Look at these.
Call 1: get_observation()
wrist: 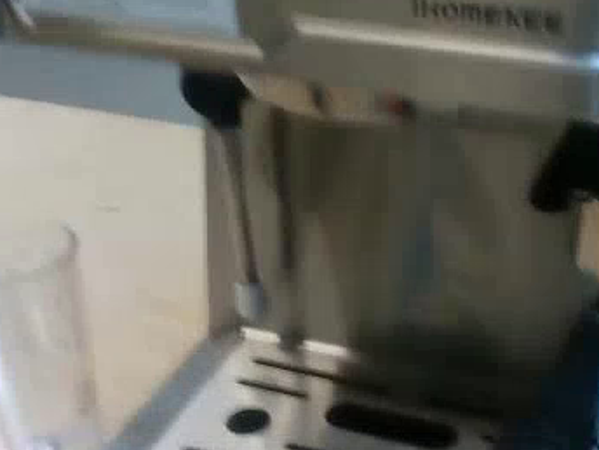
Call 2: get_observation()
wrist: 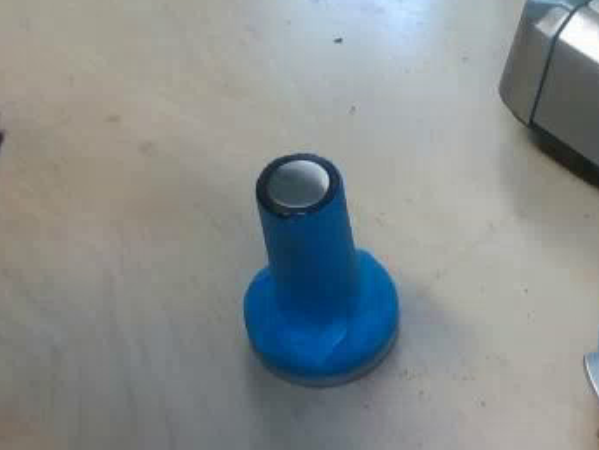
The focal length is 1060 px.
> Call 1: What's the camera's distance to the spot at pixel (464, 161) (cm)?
41.7
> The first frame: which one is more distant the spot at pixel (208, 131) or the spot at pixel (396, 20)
spot at pixel (208, 131)
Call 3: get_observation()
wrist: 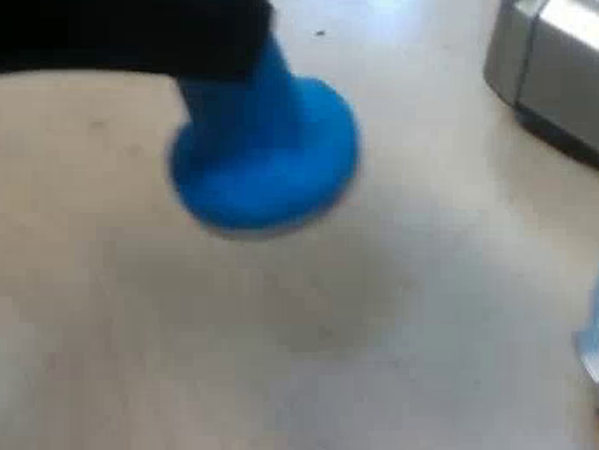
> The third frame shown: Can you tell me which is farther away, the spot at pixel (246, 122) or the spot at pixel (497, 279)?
spot at pixel (497, 279)
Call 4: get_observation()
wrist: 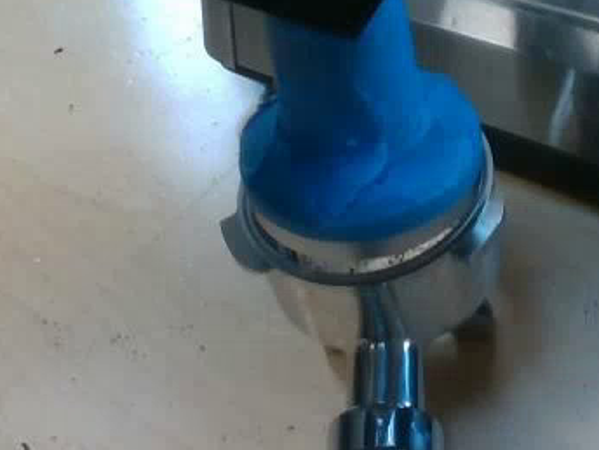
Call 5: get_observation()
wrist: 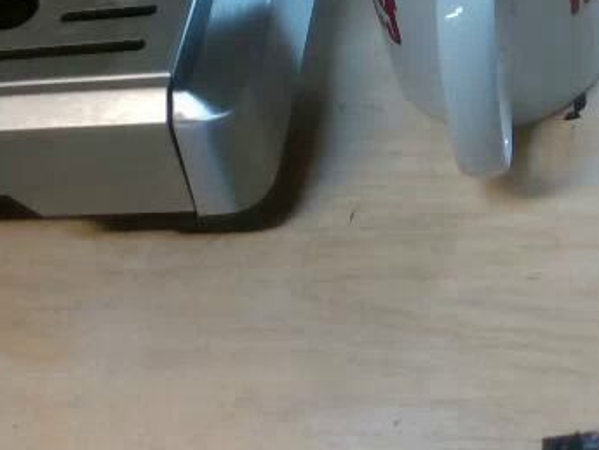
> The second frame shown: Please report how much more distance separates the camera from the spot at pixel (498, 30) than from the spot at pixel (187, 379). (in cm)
8.8
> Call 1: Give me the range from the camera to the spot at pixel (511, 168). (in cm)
40.9
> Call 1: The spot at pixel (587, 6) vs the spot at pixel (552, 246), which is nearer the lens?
spot at pixel (587, 6)
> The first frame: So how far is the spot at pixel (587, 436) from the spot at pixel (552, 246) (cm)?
16.0
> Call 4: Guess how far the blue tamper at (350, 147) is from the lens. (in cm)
20.9
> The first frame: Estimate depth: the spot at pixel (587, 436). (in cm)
26.2
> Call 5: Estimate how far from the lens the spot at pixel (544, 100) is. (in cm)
35.8
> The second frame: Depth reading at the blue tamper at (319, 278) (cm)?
31.8
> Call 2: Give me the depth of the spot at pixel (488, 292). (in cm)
35.8
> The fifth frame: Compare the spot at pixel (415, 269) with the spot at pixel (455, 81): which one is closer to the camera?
spot at pixel (455, 81)
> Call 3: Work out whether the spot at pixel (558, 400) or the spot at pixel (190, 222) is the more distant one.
spot at pixel (190, 222)
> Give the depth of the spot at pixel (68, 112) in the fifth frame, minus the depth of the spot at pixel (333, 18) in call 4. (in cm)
17.1
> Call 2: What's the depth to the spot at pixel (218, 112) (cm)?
42.6
